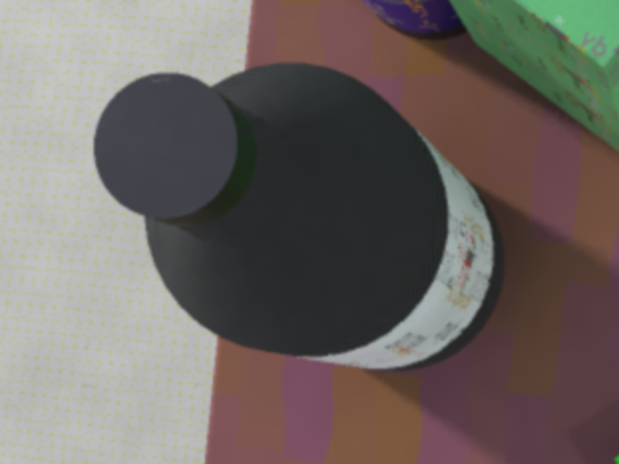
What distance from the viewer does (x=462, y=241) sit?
1.877 ft

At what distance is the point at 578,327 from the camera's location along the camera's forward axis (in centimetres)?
68.1

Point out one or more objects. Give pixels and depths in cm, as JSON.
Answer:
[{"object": "bottle", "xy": [303, 216], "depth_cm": 46.3}]

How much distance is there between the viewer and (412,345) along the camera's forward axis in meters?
0.60

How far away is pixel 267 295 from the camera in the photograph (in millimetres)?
483

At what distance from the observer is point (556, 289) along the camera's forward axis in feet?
2.24
